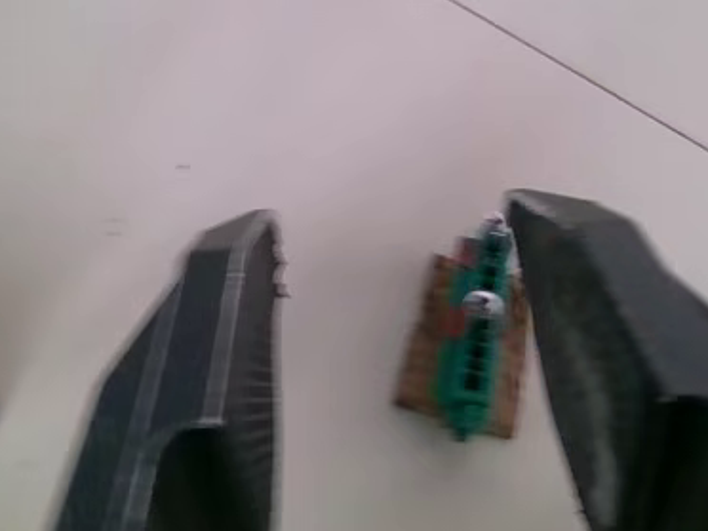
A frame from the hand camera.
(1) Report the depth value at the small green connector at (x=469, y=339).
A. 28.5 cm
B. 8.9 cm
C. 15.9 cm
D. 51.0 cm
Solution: C
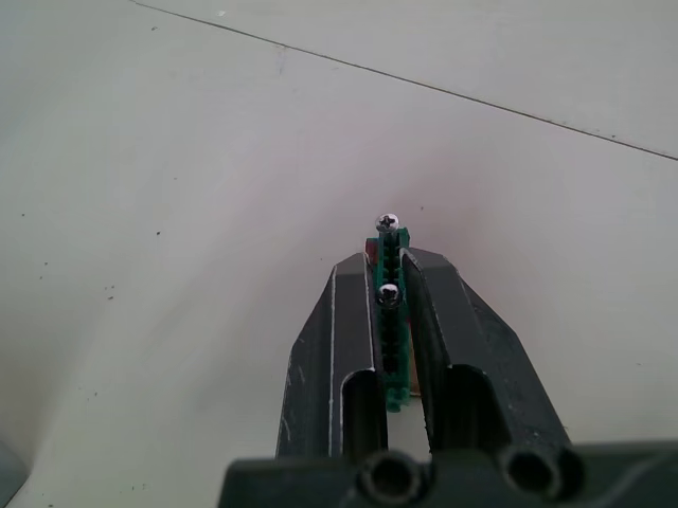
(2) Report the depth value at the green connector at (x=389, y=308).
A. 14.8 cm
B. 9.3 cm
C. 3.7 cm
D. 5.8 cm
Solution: B
